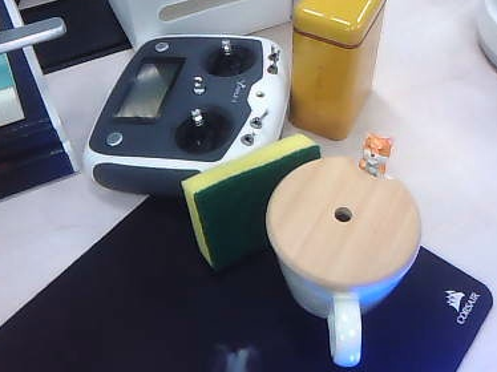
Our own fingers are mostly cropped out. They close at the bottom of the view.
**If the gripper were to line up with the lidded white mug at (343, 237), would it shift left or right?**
Looks like right.

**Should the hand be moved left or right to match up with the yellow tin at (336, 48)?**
Right, no doubt.

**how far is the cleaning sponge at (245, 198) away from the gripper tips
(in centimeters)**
Around 35.0 centimeters, I'd say.

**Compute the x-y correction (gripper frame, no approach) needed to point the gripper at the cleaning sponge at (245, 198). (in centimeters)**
The sideways and vertical offset from the gripper's axis to the cleaning sponge at (245, 198) is 3.0 centimeters to the left and 18.7 centimeters down.

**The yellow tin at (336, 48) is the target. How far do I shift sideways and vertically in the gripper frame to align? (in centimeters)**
To center the yellow tin at (336, 48) on the tool axis, the gripper moves 4.0 centimeters to the right and 10.5 centimeters down.

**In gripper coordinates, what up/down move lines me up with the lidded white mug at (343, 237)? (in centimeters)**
The up/down move of the end effector in its own frame that lines it up with the lidded white mug at (343, 237) is 18.0 centimeters down.

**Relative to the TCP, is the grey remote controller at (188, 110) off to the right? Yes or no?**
no

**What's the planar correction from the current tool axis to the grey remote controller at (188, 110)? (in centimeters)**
Go 8.4 centimeters to the left and 16.1 centimeters down.

